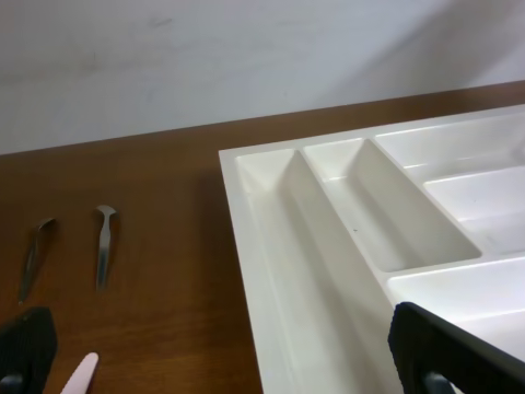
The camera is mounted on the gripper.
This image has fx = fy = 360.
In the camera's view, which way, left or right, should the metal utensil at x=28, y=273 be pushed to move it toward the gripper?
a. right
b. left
a.
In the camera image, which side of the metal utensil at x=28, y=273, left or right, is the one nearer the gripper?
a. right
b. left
a.
